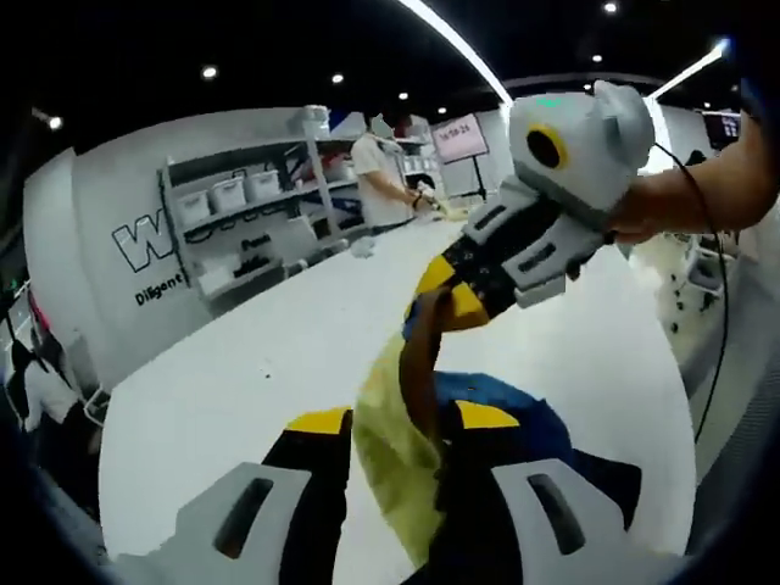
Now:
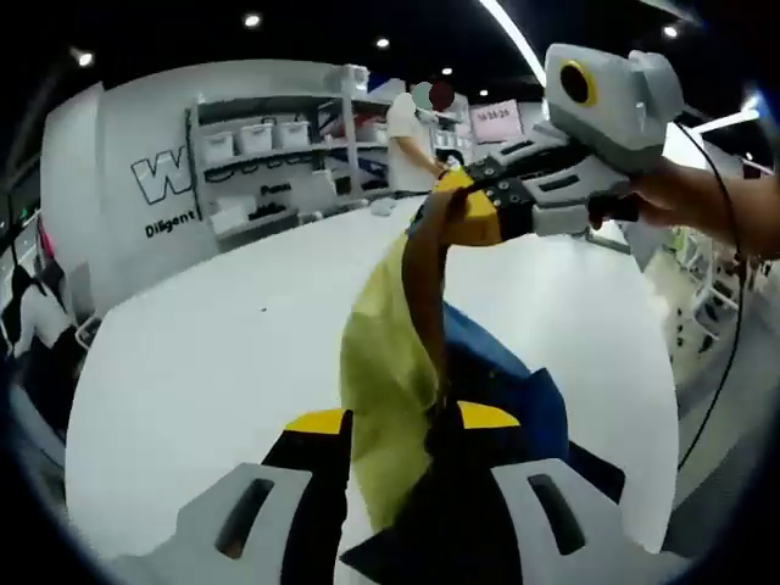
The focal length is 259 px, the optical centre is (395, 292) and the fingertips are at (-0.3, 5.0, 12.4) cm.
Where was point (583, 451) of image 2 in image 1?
[588, 456]
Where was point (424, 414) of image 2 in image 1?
[432, 476]
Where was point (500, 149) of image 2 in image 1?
[473, 222]
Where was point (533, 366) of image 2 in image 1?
[533, 392]
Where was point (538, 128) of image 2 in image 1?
[506, 185]
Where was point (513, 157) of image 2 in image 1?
[488, 232]
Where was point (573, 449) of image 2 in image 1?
[577, 455]
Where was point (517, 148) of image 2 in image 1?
[489, 218]
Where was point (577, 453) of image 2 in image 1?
[581, 459]
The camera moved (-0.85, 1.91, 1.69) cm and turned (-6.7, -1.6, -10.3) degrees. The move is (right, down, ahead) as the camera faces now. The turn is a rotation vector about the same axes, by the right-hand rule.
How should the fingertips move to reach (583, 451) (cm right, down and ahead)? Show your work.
In image 1: (588, 456)
Lens distortion: too large to triangulate
Depth by eye ≈ 13.1 cm
Right of the camera ≈ 14.5 cm
Down from the camera ≈ 12.3 cm
Offset = (right, down, depth) - fingertips = (14.5, 12.3, 13.1) - (-0.3, 5.0, 12.4) = (14.8, 7.3, 0.7) cm
Between the fingers? no
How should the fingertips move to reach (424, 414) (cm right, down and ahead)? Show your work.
In image 1: (432, 476)
Lens distortion: too large to triangulate
Depth by eye ≈ 10.6 cm
Right of the camera ≈ 1.3 cm
Down from the camera ≈ 5.5 cm
Offset = (right, down, depth) - fingertips = (1.3, 5.5, 10.6) - (-0.3, 5.0, 12.4) = (1.6, 0.5, -1.8) cm
Between the fingers? yes
